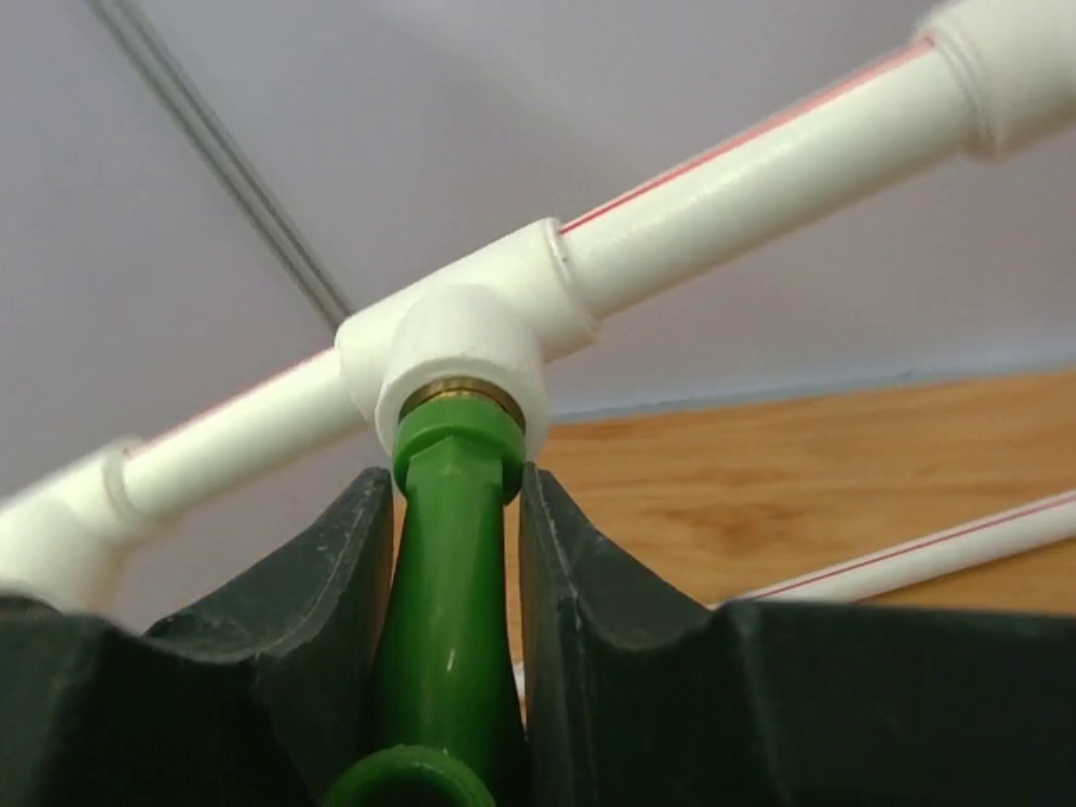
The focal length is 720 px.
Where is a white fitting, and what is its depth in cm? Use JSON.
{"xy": [463, 335], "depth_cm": 15.6}
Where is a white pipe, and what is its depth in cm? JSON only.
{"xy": [888, 121], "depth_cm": 14.2}
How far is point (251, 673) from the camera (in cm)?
4.6
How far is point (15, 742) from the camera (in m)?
0.031
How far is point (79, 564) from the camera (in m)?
0.210
